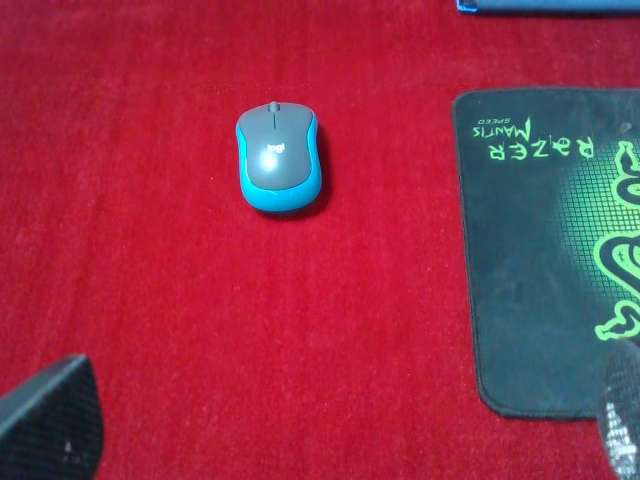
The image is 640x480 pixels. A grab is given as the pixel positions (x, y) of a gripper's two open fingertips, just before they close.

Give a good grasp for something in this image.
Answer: [[225, 167], [334, 159]]

